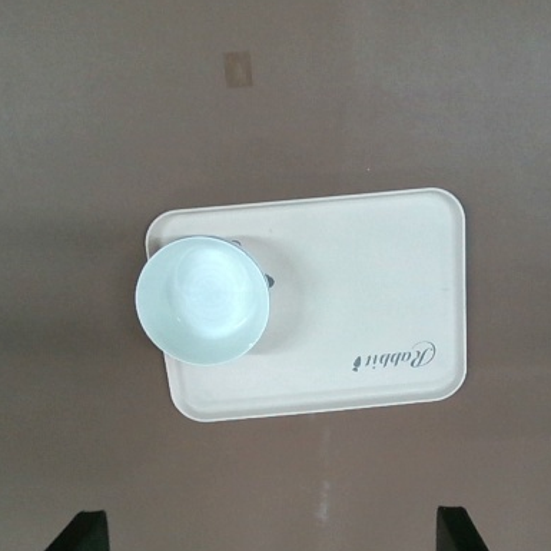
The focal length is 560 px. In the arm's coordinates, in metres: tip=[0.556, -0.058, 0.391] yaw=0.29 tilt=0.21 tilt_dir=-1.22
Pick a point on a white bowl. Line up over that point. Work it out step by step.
White bowl: pixel (202, 288)
Going straight down, the gripper lands at: (294, 254)
Error right in the picture ≈ -0.089 m
Error up in the picture ≈ -0.028 m
Picture right, in the arm's axes = (cos(yaw), sin(yaw)) = (cos(0.29), sin(0.29)) = (0.958, 0.286)
Picture up, in the arm's axes = (-sin(yaw), cos(yaw)) = (-0.286, 0.958)
Move = error right · picture right + error up · picture up = -0.089 · (0.958, 0.286) + (-0.028) · (-0.286, 0.958) = (-0.077, -0.052) m
Goal = tip + move = (0.556, -0.058) + (-0.077, -0.052) = (0.479, -0.110) m
Distance to move = √((-0.077)² + (-0.052)²) = 0.093 m
Lined up before the move (within 0.02 m)? 0.093 ≥ 0.02, so no
